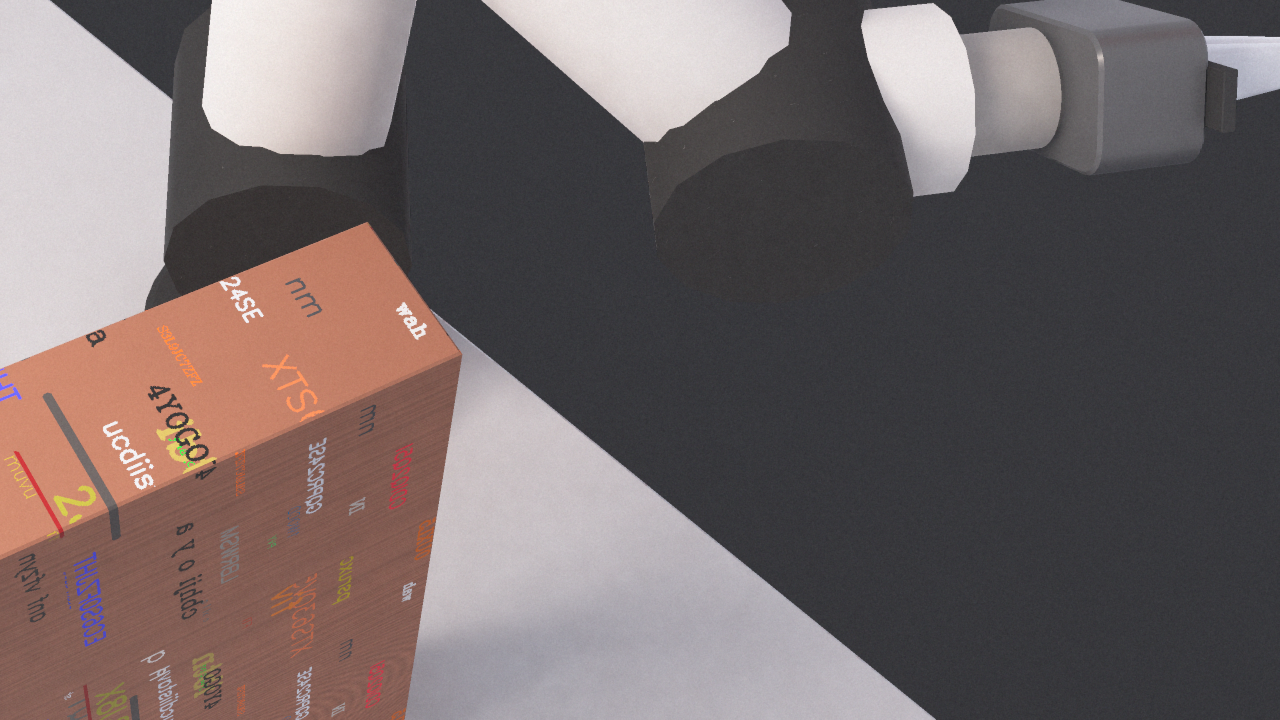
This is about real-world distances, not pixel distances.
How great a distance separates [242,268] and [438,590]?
17.8 centimetres

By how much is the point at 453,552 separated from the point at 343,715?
150 mm

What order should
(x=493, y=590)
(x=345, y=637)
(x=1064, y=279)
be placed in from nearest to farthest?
(x=345, y=637) → (x=493, y=590) → (x=1064, y=279)

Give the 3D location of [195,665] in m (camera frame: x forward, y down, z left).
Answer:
(0.620, 0.098, 0.142)

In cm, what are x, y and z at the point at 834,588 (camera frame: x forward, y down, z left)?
(195.2, 23.0, -19.6)

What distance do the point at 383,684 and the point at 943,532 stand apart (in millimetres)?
1351

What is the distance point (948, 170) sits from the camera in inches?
28.85

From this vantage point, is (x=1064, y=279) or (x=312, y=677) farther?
(x=1064, y=279)

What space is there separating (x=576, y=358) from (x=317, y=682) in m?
1.38

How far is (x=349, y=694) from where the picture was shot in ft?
2.35

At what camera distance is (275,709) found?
68.5 centimetres

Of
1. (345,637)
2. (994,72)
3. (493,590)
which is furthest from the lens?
(493,590)

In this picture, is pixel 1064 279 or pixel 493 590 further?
pixel 1064 279

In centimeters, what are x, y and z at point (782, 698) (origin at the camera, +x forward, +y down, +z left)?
(85.3, 14.9, -6.3)

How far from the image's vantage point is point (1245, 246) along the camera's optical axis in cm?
232.0

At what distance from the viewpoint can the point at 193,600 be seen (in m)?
0.58

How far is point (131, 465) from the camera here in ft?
1.72

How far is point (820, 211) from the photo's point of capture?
70.5cm

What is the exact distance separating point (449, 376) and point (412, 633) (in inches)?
6.56

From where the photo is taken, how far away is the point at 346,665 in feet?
2.27

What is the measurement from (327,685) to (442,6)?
1.72 metres

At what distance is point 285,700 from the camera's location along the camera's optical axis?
26.94 inches

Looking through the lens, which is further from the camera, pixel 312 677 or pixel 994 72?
pixel 994 72
